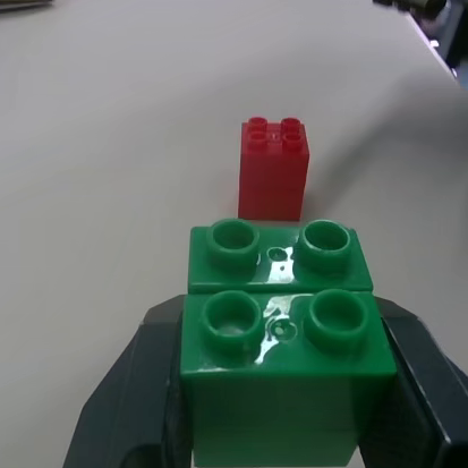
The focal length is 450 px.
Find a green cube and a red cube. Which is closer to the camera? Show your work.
Green cube: at (277, 374), depth ≈ 6.7 cm
Red cube: at (272, 167), depth ≈ 20.6 cm
Comparison: 6.7 < 20.6
Closer: green cube
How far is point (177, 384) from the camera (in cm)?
6.9
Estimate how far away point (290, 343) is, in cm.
7.1
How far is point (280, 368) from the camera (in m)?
0.067
